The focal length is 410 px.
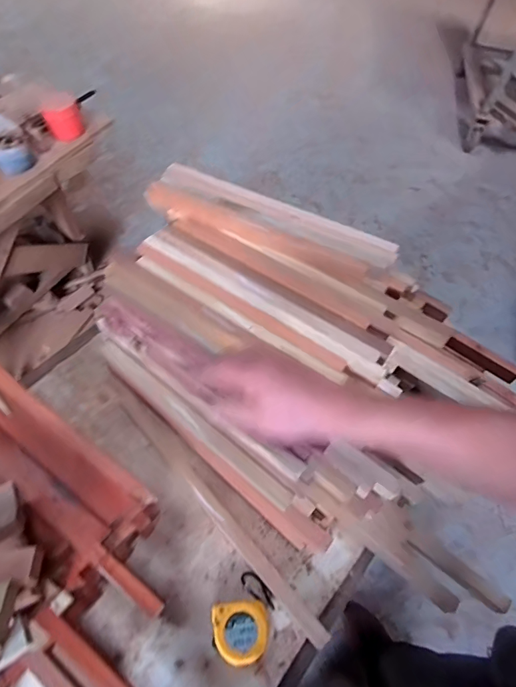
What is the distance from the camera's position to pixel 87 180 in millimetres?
1991

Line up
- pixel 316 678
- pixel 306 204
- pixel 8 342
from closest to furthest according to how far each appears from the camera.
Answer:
pixel 316 678 < pixel 8 342 < pixel 306 204

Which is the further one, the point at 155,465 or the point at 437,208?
the point at 437,208

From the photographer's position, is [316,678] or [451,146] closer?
[316,678]

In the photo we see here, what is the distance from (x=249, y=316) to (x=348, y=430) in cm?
28.0

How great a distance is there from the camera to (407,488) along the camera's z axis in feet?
1.94

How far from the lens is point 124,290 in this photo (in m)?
0.61

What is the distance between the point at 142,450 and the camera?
25.52 inches

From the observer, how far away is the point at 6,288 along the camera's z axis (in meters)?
1.45

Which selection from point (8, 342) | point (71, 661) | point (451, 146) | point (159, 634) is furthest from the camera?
point (451, 146)

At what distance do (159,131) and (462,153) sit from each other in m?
1.79

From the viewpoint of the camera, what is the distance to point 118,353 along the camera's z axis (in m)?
0.63

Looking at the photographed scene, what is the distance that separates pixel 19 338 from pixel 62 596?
127.3 cm

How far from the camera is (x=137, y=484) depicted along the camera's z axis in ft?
1.82

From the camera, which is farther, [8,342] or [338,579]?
[8,342]

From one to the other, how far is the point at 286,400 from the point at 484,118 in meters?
2.58

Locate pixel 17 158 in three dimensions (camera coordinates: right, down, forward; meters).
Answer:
(-0.599, -0.461, 1.029)

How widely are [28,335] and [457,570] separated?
61.13 inches

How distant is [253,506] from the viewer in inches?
24.24

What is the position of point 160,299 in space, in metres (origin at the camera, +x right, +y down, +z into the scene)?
(-0.142, -0.065, 0.604)

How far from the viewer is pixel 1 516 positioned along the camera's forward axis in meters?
0.45

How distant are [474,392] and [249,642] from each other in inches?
17.34

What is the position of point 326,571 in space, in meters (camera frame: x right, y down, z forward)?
(0.097, 0.321, 0.581)
